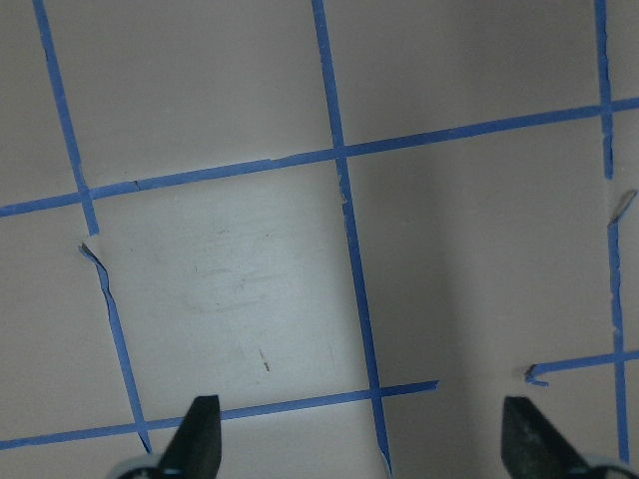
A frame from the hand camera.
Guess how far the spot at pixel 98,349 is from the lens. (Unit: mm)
Around 460 millimeters.
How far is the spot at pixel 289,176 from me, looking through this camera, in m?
Around 0.429 meters.
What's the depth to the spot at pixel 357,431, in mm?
Around 474 millimeters.
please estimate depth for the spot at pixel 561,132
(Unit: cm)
Its depth is about 42.0 centimeters.
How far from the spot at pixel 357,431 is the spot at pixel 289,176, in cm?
Somewhere around 26.9 centimeters.
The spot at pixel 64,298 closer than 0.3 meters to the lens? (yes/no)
no
